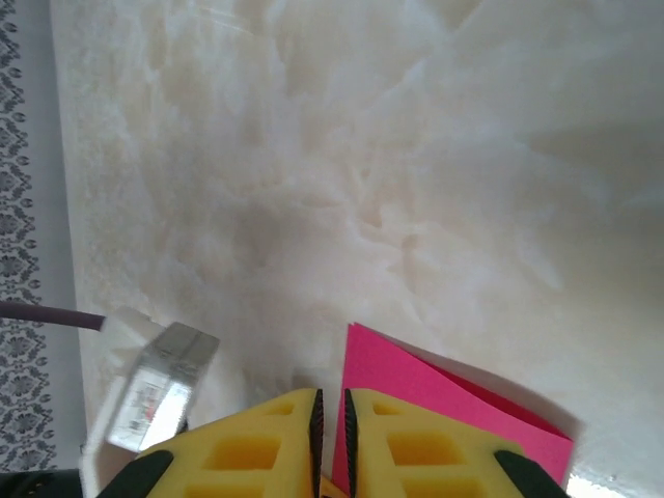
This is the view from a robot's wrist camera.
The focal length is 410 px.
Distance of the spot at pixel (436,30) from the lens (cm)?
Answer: approximately 14.1 cm
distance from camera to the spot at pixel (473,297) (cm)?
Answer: approximately 14.0 cm
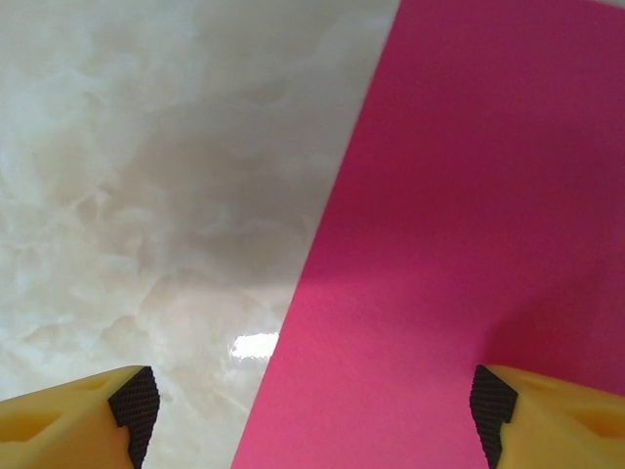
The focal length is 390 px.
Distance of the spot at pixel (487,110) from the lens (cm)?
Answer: approximately 8.1 cm
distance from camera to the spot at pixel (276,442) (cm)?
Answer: approximately 12.6 cm
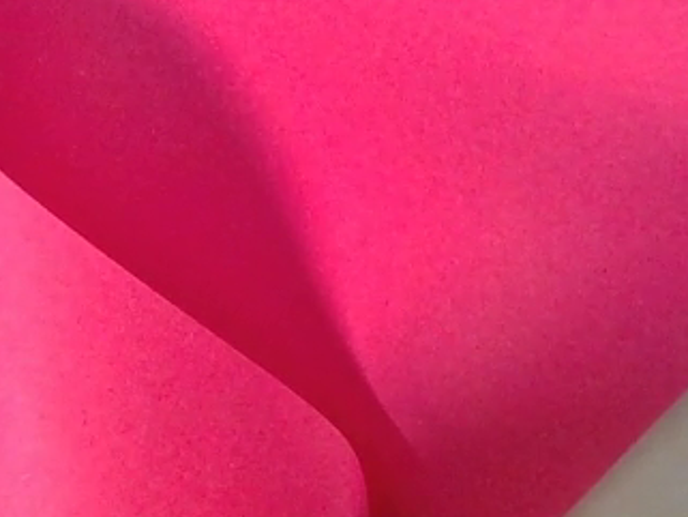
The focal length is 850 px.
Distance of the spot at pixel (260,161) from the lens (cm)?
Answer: approximately 9.7 cm
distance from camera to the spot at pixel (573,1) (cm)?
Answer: approximately 8.4 cm
